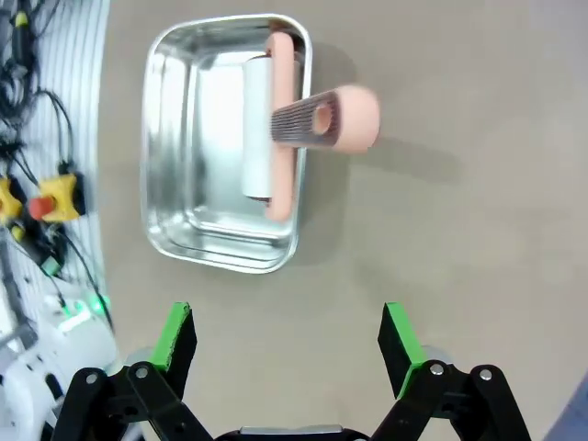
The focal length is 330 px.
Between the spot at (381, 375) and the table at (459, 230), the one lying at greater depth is the spot at (381, 375).
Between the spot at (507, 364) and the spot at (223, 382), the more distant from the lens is the spot at (223, 382).
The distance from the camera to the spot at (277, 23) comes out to twenty centimetres.
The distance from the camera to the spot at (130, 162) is thirty-one centimetres.
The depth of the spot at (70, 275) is fifty-eight centimetres.
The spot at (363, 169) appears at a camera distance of twenty-six centimetres.
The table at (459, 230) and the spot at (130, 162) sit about thirty-two centimetres from each other.
